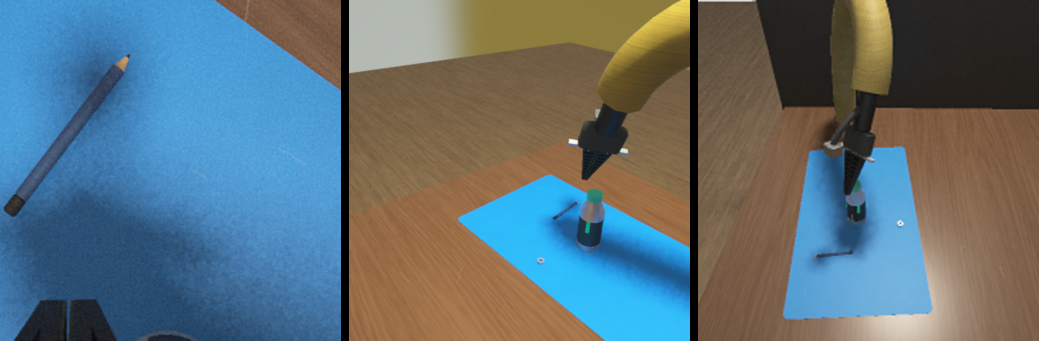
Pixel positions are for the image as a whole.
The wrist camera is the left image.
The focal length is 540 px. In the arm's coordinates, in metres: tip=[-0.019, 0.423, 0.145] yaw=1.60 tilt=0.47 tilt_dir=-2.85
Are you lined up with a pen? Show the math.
Pen: pixel (65, 137)
Going straight down, the gripper lands at: (121, 296)
Gap right in the image ≈ -0.024 m
Gap up in the image ≈ 0.073 m
Image right, in the arm's axes = (cos(yaw), sin(yaw)) = (cos(1.60), sin(1.60)) = (-0.029, 1.000)
Image up, in the arm's axes = (-sin(yaw), cos(yaw)) = (-1.000, -0.029)
Move = gap right × image right + gap up × image up = -0.024 × (-0.029, 1.000) + 0.073 × (-1.000, -0.029) = (-0.072, -0.026) m
Goal = tip + move = (-0.019, 0.423) + (-0.072, -0.026) = (-0.091, 0.397) m
Length of the move = √((-0.072)² + (-0.026)²) = 0.077 m
Lined up (within 0.02 m)? 0.077 ≥ 0.02, so no
